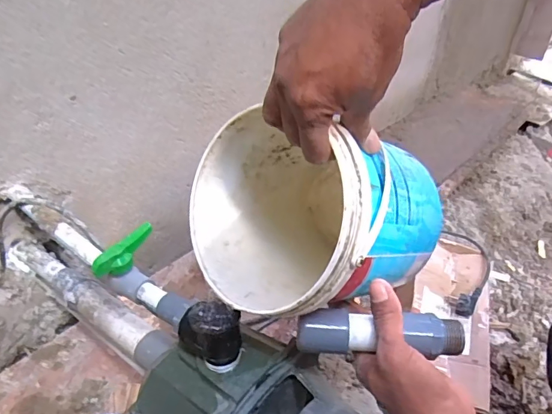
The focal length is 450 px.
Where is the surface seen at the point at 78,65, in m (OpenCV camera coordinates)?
(-0.268, -0.190, 0.629)

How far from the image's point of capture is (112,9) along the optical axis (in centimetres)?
63.2

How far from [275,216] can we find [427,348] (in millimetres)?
206

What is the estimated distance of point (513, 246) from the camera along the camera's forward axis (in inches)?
45.58

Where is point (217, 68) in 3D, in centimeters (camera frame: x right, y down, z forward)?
(-10.3, -24.3, 80.8)

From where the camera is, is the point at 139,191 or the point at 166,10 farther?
the point at 139,191

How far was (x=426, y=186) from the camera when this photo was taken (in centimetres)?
44.2

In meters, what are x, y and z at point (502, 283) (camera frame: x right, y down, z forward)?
(0.544, 0.184, 1.056)

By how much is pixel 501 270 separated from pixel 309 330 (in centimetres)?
88.3

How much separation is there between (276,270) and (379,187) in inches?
5.49

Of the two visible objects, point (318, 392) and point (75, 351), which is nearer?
point (318, 392)

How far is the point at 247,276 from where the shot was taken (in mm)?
419

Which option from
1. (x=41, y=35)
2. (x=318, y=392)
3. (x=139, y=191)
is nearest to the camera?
(x=318, y=392)

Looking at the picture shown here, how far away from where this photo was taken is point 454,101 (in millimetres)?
1610

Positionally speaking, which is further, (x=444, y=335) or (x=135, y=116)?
(x=135, y=116)

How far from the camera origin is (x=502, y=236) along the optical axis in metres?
1.167

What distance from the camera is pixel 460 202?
3.889 ft

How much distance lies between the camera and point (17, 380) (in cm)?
70.6

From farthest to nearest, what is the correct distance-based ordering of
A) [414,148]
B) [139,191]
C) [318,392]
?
[414,148] → [139,191] → [318,392]

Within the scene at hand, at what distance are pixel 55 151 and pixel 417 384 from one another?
1.870ft

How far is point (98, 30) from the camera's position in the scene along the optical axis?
62.7cm

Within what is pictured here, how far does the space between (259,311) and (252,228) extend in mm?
124

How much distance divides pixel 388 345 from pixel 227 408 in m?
0.158
